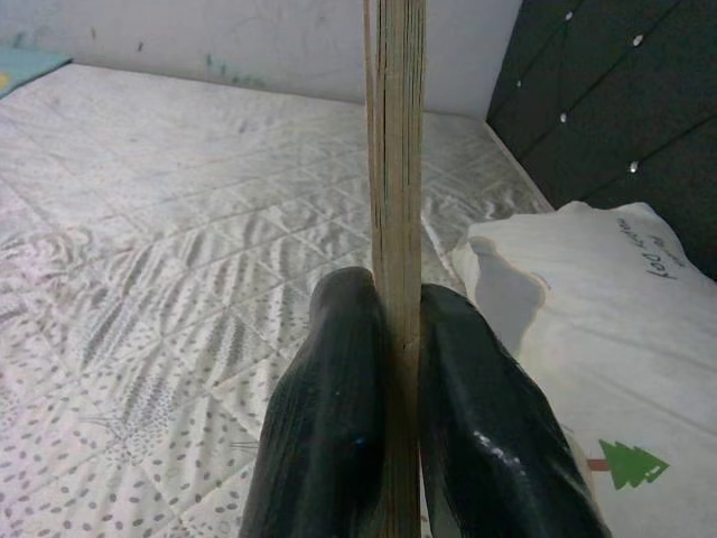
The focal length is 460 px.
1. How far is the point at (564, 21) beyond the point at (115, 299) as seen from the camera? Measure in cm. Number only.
41.4
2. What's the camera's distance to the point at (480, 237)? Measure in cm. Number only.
70.2
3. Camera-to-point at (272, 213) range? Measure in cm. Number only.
81.5
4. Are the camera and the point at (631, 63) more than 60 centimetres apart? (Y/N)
Y
